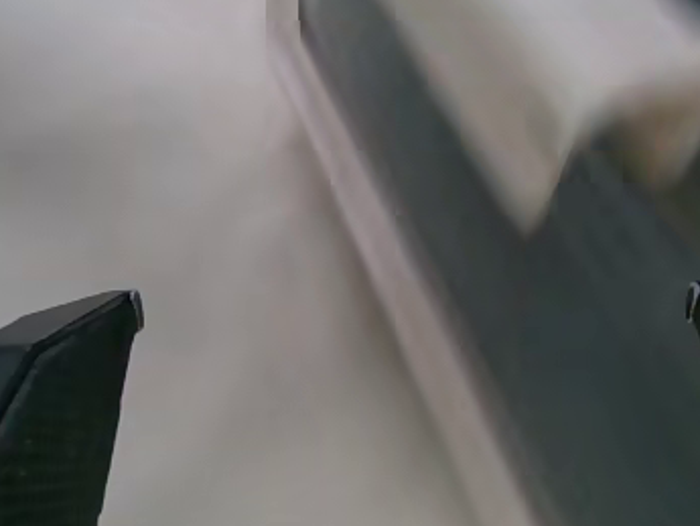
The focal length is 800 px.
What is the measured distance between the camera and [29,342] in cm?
7.5

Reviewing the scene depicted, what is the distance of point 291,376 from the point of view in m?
0.253

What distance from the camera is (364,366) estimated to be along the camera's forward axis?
25.9cm

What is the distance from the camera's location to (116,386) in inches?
3.75

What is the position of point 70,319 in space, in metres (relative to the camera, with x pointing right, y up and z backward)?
(-0.029, -0.006, -0.084)

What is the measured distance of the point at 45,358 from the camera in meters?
0.075

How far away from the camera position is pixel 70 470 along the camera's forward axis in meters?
0.081

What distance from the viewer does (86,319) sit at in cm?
8.4

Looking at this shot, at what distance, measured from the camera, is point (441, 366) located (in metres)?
0.212

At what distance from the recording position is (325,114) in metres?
0.265

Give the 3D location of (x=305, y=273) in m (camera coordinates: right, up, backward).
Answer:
(-0.015, -0.003, -0.283)
